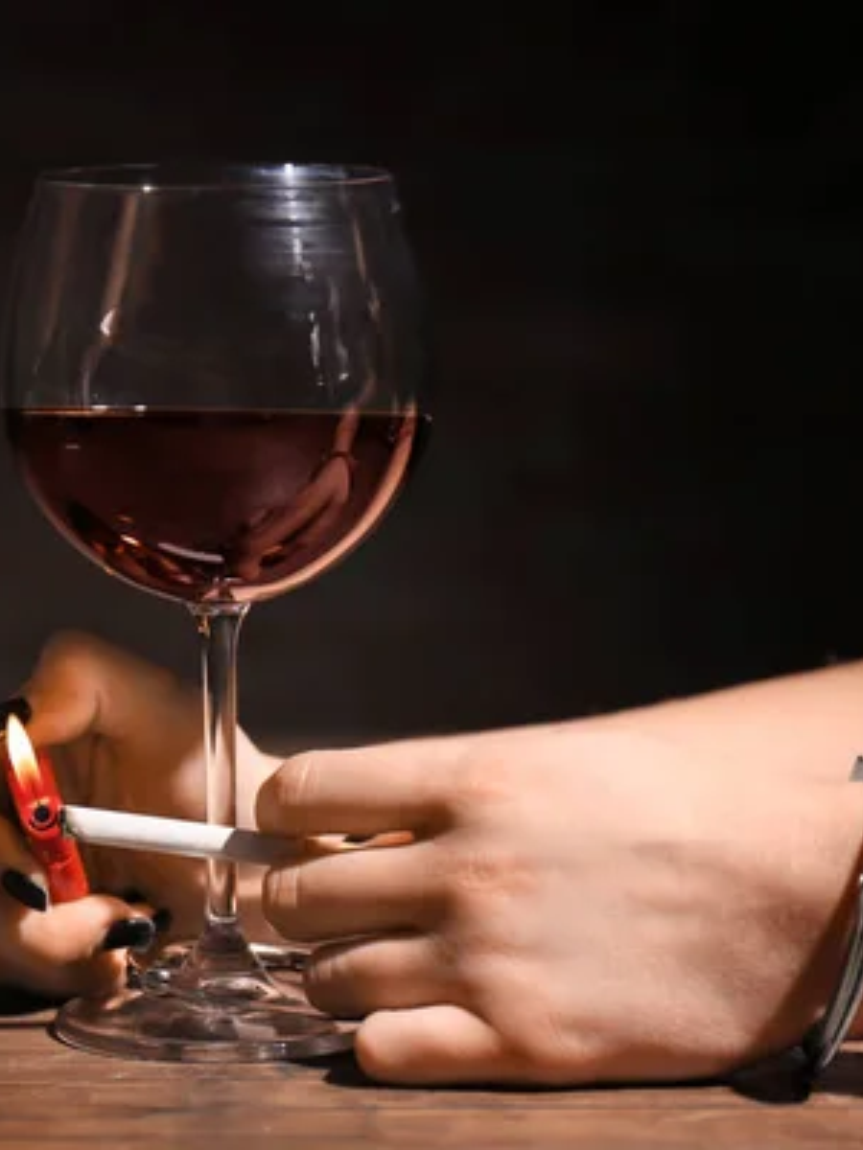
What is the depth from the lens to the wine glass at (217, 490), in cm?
92.7
